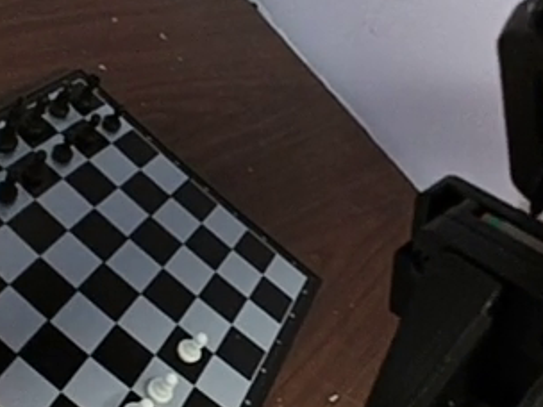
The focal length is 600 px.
### Pick the farther one: pixel (247, 204) or pixel (488, 316).
I think pixel (247, 204).

### What's the camera's distance to pixel (336, 45)? Round it.
Roughly 83 cm.

### Which is nearer in depth, pixel (300, 270) or pixel (161, 256)?
It looks like pixel (161, 256) is nearer.

### Measure how far pixel (161, 256) and pixel (292, 177) are from each other. Round it.
Somewhere around 22 cm.

### How long would a straight line from pixel (488, 316) to pixel (300, 270) be? Round it.
Roughly 38 cm.

